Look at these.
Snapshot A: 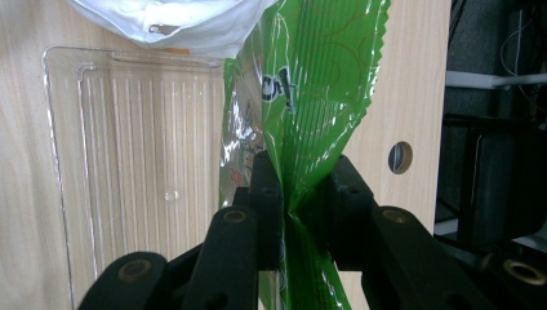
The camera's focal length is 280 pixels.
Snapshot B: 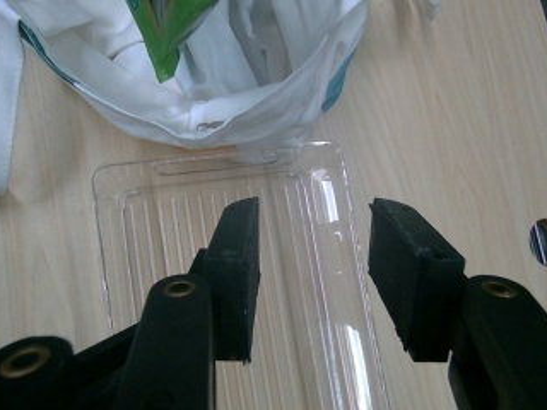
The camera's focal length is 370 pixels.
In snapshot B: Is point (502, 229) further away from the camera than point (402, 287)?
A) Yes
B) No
A
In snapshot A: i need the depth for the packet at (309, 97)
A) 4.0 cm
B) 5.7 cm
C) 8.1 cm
C
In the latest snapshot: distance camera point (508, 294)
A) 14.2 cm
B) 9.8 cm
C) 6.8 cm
C
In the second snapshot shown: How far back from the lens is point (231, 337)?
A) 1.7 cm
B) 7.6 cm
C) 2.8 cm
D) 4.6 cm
B
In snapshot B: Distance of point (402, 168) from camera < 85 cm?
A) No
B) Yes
B
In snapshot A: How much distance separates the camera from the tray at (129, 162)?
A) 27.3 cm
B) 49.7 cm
A
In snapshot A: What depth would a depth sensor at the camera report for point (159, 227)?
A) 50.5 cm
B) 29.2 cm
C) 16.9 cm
B
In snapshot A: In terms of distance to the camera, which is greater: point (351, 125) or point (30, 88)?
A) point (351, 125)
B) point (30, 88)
B
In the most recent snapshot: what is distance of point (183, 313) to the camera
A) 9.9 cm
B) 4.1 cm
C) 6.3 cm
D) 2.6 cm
C
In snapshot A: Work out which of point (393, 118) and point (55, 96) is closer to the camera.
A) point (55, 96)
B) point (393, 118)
A
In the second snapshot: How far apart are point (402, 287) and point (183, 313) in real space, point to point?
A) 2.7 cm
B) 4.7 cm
B
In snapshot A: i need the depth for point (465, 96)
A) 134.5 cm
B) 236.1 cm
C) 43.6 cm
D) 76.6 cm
A
